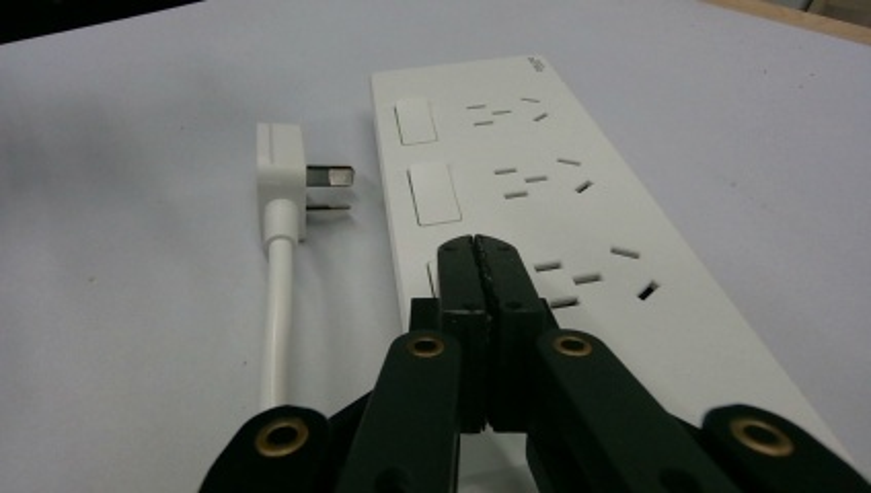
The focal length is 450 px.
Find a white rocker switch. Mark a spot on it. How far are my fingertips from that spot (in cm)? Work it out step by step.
Where the fingertips would meet: pixel (470, 272), depth ≈ 11.2 cm
White rocker switch: pixel (432, 190), depth ≈ 14.6 cm
Ahead = object depth - fingertip depth = 14.6 - 11.2 = 3.4 cm
Right of the fingertips ≈ -1.0 cm
Down from the fingertips ≈ -2.5 cm
Straight-line distance = √(ahead² + right² + down²) = √(3.4² + (-1.0)² + (-2.5)²) = 4.3 cm
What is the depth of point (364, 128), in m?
0.220
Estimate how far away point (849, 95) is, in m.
0.222
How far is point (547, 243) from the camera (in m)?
0.130
